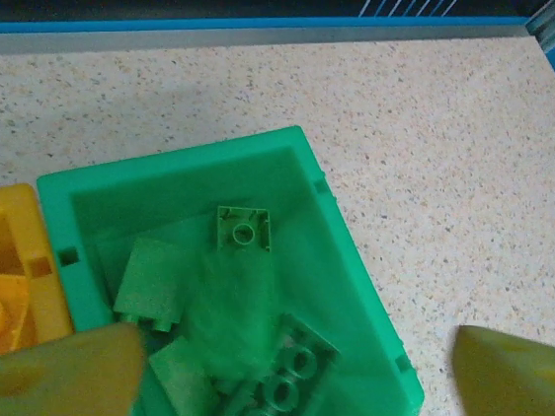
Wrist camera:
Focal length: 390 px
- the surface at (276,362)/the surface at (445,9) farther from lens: the surface at (445,9)
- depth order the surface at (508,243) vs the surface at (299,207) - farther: the surface at (508,243)
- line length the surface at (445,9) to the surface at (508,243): 0.258 metres
